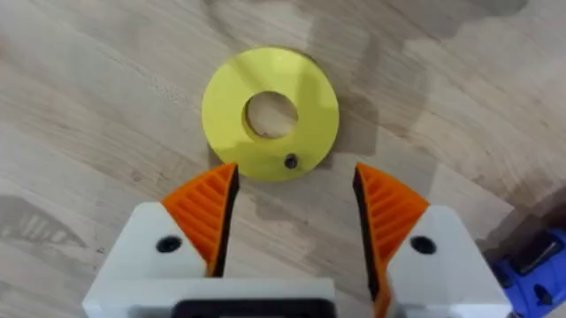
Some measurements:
Of point (119, 14) and point (493, 194), the more distant from the viewpoint is point (493, 194).
The image puts point (331, 40) at a depth of 20.1 cm.
By my estimate, point (293, 139) is 21.2 cm from the camera.
The distance from point (119, 14) to point (12, 234) is 21.1 cm.
